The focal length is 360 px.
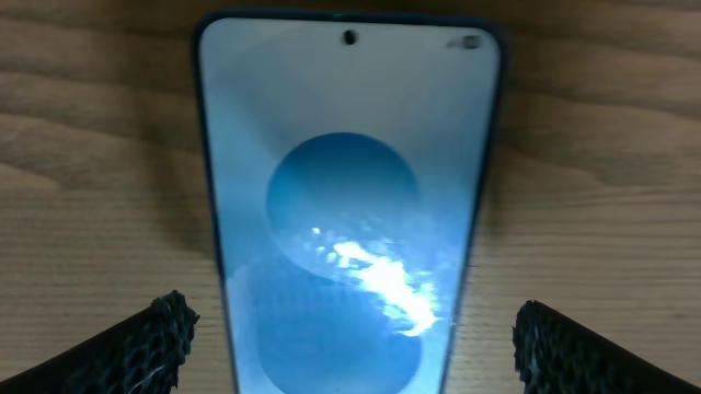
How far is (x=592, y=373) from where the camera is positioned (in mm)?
72

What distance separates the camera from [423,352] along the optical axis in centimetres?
12.0

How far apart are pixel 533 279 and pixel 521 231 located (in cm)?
2.0

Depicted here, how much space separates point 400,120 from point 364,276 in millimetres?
47

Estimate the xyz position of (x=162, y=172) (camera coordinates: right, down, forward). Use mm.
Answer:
(-56, -7, 104)

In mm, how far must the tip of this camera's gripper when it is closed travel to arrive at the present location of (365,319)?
20

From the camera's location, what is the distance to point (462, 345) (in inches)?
5.07

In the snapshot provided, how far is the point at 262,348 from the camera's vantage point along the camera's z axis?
0.12 meters

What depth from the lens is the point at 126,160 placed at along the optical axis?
102 millimetres

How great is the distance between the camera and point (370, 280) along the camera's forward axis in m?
0.11

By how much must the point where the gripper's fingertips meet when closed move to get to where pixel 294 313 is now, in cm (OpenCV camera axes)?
(-1.8, 0.3, 1.9)

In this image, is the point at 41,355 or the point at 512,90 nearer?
the point at 512,90

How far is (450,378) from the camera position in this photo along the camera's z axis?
13.5 centimetres

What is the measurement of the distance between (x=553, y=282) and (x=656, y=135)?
0.05 meters

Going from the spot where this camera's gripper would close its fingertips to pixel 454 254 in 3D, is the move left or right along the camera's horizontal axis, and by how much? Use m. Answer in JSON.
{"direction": "right", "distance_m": 0.031}

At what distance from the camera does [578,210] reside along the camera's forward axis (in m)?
0.11

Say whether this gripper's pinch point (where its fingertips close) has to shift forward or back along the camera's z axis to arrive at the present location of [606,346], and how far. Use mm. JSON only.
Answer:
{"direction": "back", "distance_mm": 24}

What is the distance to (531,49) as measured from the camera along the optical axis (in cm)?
9.2

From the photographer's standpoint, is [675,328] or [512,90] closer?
[512,90]

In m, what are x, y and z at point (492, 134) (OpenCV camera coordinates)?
(0.039, -0.018, 0.099)

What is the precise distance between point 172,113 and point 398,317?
91mm

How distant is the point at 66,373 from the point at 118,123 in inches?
2.57

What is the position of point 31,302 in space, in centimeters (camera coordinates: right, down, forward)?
(-11.0, 3.6, 12.1)

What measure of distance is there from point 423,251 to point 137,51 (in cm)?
9.5

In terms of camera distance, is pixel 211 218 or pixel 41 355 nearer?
pixel 211 218
